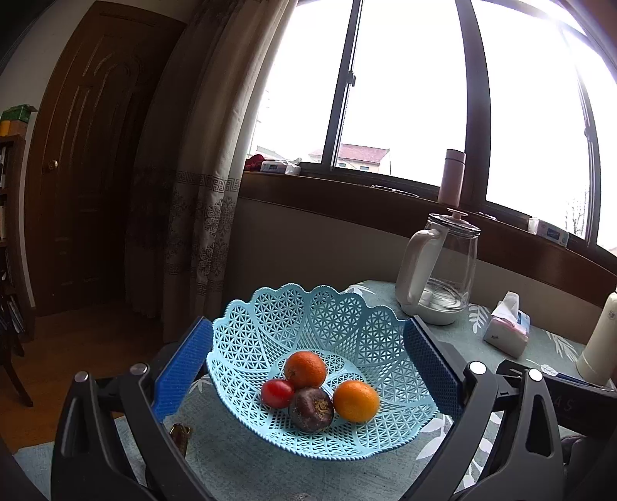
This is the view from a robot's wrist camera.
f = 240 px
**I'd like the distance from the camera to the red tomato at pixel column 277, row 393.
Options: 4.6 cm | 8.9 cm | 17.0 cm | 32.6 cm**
17.0 cm

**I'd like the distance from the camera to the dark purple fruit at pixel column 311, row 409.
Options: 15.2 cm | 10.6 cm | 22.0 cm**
15.2 cm

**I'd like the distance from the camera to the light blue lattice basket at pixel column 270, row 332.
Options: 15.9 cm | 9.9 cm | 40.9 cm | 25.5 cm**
25.5 cm

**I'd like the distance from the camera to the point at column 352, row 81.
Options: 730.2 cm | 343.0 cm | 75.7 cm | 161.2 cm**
75.7 cm

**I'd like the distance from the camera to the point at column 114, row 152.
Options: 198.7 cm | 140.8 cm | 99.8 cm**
99.8 cm

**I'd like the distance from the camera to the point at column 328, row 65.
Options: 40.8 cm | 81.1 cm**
81.1 cm

